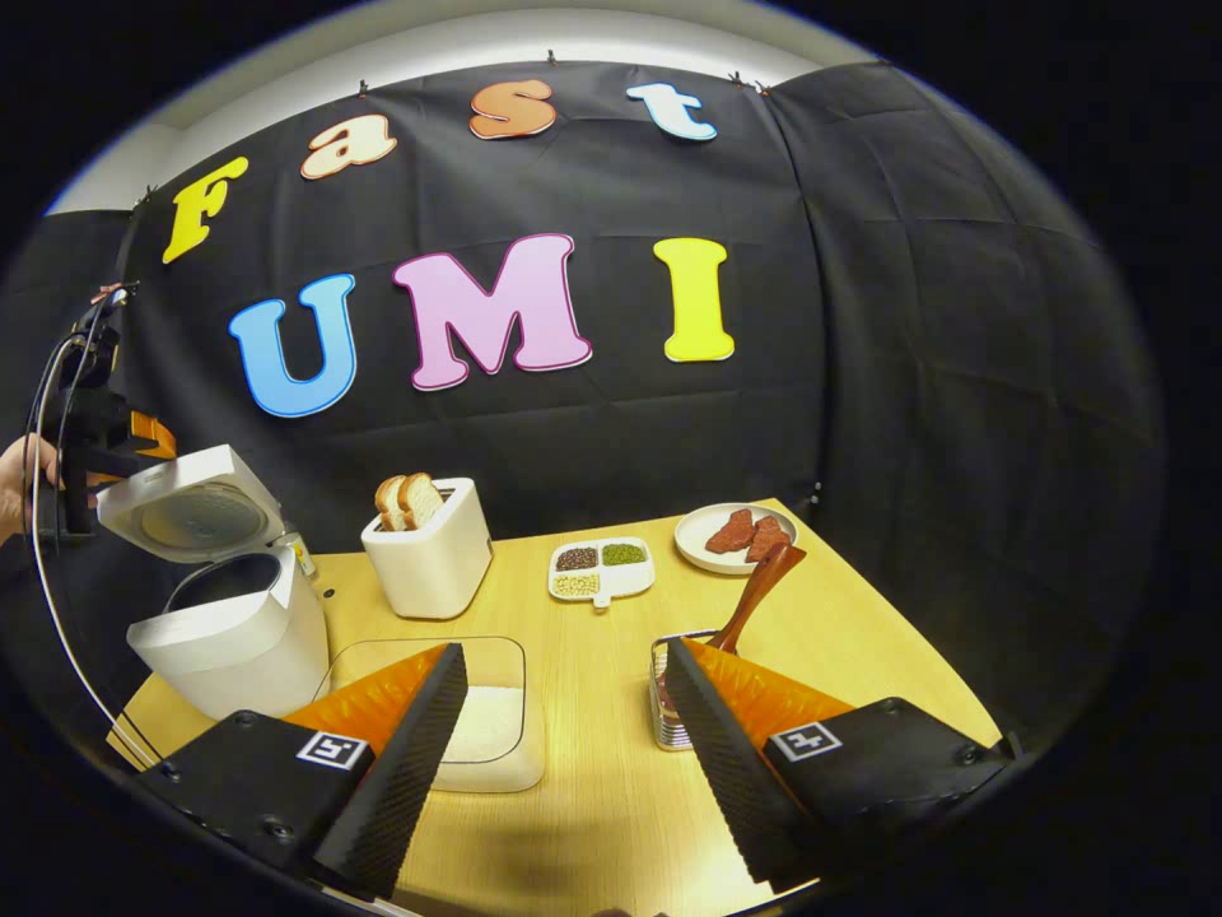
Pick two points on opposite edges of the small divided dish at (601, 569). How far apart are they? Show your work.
True size ≈ 16.1 cm
Edge pixels: (548, 580), (654, 568)
Size in pixels = √((654 − 548)² + (580 − 568)²) = 107 px
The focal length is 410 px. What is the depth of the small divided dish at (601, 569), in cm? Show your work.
Distance = focal length × true size / size in pixels = 410 × 16.1 / 107 = 61.7 cm
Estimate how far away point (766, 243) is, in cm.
71.2
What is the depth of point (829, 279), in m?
0.723
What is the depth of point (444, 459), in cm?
80.4
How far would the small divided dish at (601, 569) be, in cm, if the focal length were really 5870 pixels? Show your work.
Distance = focal length × true size / size in pixels = 5870 × 16.1 / 107 = 883.2 cm
